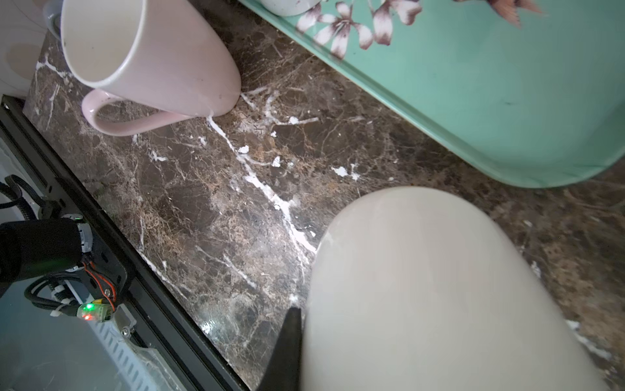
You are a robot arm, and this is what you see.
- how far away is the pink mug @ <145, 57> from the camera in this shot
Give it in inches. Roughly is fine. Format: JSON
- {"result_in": 5}
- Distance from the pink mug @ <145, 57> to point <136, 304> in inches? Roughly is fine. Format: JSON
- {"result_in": 11}
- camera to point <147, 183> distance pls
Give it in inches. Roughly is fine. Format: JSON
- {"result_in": 10}
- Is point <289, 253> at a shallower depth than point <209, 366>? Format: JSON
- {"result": true}
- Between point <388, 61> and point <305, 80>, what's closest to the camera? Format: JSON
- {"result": "point <388, 61>"}
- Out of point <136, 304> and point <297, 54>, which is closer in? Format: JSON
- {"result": "point <297, 54>"}
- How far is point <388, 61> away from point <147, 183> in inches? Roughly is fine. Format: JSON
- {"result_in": 11}
